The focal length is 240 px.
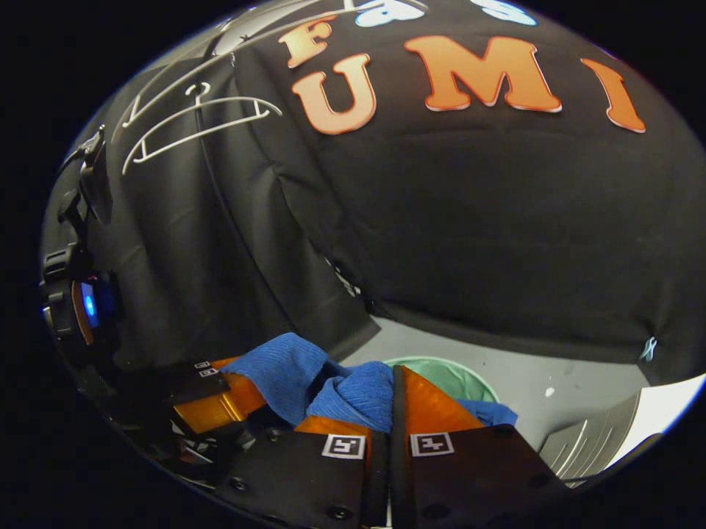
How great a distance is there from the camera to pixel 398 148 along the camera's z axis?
0.647 m

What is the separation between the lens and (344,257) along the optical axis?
104.9 cm

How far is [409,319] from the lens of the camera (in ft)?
3.321

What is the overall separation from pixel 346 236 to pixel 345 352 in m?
0.569

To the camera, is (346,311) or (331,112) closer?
(331,112)

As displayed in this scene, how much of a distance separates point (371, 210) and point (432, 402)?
0.808 metres

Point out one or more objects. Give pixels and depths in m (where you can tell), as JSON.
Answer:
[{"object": "green laundry hamper", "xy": [455, 377]}, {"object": "jacket", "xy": [355, 397], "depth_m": 0.102}]

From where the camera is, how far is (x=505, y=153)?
0.475 m

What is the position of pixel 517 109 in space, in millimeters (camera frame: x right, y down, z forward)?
(406, -474, 373)

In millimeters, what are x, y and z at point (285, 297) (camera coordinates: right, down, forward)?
(-277, 152, 932)

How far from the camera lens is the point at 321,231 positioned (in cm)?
100.8

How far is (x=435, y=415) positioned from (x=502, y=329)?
940 mm

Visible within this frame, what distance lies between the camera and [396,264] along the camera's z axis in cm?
92.1

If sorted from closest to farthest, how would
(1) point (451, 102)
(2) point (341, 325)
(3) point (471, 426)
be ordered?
(3) point (471, 426), (1) point (451, 102), (2) point (341, 325)

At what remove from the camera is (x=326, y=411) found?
92 millimetres

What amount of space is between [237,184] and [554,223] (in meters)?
1.135

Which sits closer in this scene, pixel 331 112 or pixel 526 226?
pixel 526 226

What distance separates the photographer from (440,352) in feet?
2.812
